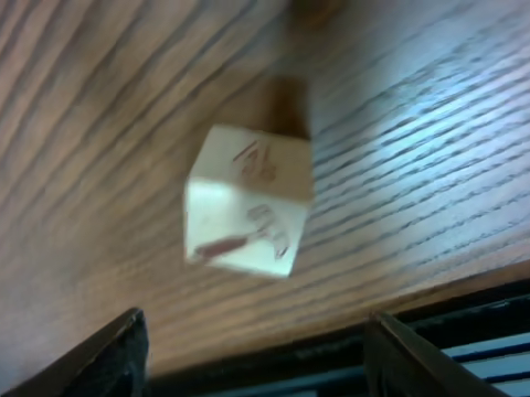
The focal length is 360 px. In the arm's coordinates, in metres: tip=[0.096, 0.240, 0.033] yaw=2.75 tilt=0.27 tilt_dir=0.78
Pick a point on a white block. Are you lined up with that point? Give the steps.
White block: at (248, 197)
Spot straight below the gripper: (267, 216)
Offset right in the image ≈ -0.003 m
Offset up in the image ≈ 0.031 m
Image right, in the arm's axes = (cos(yaw), sin(yaw)) = (cos(2.75), sin(2.75)) = (-0.924, 0.382)
Image up, in the arm's axes = (-sin(yaw), cos(yaw)) = (-0.382, -0.924)
Move = offset right × image right + offset up × image up = -0.003 × (-0.924, 0.382) + 0.031 × (-0.382, -0.924) = (-0.009, -0.030) m
Goal = tip + move = (0.096, 0.240) + (-0.009, -0.030) = (0.087, 0.210) m
Length of the move = √((-0.009)² + (-0.030)²) = 0.031 m
Lined up (within 0.02 m)? 0.031 ≥ 0.02, so no
